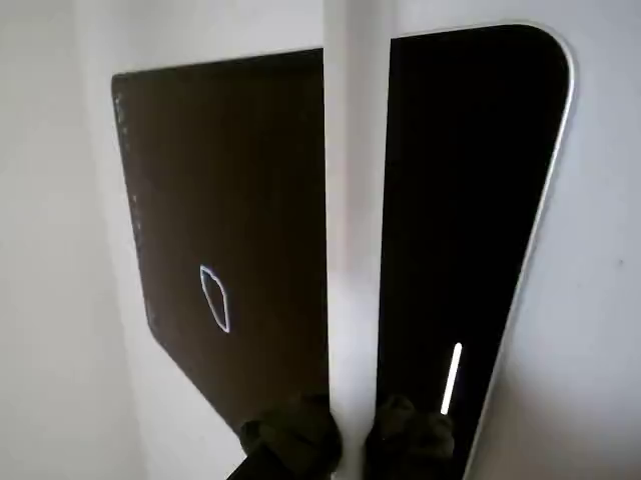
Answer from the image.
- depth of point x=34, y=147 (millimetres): 334
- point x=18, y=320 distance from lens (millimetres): 369
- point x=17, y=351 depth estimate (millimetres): 376
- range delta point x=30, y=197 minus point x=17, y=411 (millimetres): -52
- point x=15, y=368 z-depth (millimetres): 379
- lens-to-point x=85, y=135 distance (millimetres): 350
